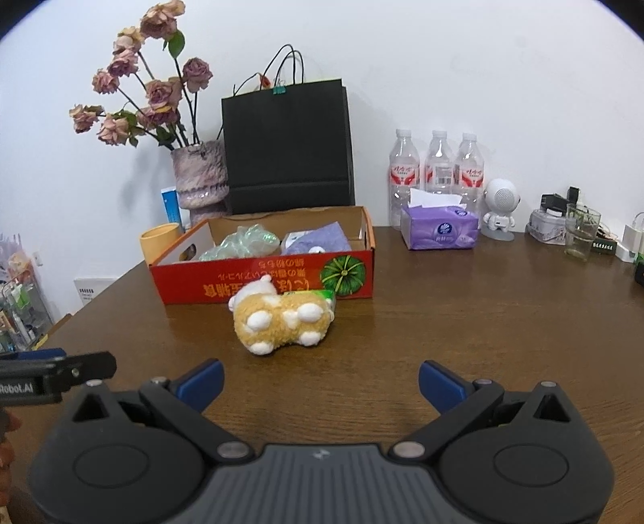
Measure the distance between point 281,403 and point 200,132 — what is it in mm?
708

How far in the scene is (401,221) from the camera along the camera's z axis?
605 mm

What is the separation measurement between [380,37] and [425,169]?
1.079 feet

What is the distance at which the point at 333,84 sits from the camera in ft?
1.492

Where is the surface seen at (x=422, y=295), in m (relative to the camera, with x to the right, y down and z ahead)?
(0.140, 0.006, 0.401)

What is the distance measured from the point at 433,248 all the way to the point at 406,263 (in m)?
0.083

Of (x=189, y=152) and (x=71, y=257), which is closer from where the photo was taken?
(x=189, y=152)

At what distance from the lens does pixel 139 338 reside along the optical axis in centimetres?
36.3

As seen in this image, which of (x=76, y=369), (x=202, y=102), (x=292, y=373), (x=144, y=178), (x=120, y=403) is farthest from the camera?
(x=144, y=178)

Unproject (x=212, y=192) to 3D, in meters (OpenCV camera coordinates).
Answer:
(-0.249, -0.226, 0.623)

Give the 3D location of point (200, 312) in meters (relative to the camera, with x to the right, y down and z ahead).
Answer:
(-0.176, 0.030, 0.409)

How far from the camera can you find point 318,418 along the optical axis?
0.795 ft

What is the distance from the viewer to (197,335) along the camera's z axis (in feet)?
1.186

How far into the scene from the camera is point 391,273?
1.538ft

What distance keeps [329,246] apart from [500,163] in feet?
1.535

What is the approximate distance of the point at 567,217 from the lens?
0.478m

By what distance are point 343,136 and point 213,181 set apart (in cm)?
31.0

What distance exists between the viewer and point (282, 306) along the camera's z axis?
30.9 cm

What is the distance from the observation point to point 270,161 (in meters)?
0.552

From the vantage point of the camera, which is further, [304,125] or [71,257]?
[71,257]

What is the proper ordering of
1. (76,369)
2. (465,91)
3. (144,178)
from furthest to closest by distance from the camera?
1. (144,178)
2. (465,91)
3. (76,369)

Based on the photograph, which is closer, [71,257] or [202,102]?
[202,102]

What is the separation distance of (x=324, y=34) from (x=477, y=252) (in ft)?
1.912
